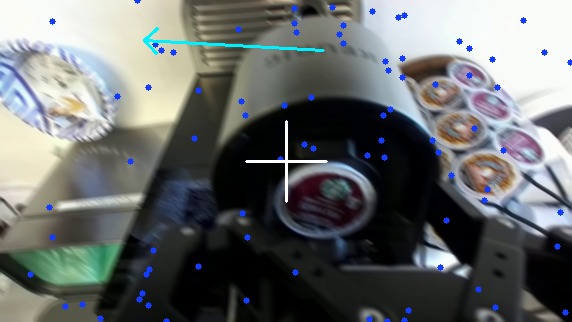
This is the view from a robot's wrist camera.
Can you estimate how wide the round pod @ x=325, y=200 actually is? approx. 0.050 m
